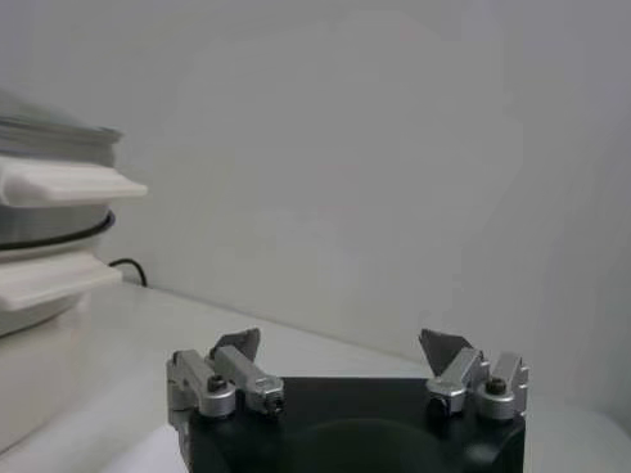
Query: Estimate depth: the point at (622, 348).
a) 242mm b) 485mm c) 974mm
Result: b
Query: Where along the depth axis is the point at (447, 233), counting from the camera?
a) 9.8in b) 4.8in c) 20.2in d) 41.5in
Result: c
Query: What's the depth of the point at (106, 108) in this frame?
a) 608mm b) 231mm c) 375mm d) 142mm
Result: a
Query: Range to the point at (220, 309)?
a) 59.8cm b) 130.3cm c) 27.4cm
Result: a
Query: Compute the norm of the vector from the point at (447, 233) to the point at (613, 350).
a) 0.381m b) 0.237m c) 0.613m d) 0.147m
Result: b
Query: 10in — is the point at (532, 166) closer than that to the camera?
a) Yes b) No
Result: b
